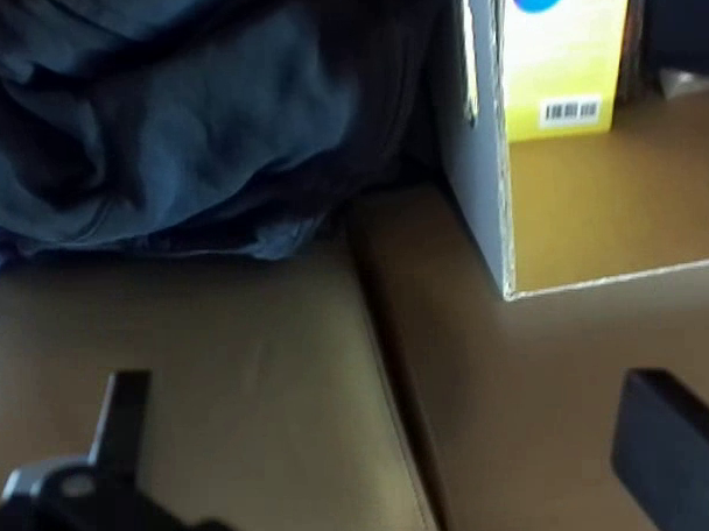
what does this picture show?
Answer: it's a close view of a brown, leather-looking padded surface with a bundle of dark fabric and an open box on it, and black gripper parts at the bottom edges.
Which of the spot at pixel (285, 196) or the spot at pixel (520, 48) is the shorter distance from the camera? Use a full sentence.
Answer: Looking at the spot at pixel (285, 196) and the spot at pixel (520, 48), what sits nearer the lens is the spot at pixel (285, 196).
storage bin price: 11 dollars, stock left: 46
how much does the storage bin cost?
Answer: the storage bin costs 11 dollars.
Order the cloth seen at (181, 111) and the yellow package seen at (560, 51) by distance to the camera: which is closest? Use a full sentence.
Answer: Of the cloth seen at (181, 111) and the yellow package seen at (560, 51), the shallower in depth is the cloth.
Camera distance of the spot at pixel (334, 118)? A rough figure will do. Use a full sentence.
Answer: The distance from the camera to the spot at pixel (334, 118) is 627 millimeters.
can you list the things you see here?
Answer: there's some crumpled fabric, an open cardboard box, a package with a barcode inside it, a padded surface with a seam, and parts of a gripper.
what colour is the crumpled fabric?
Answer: it's dark blue.
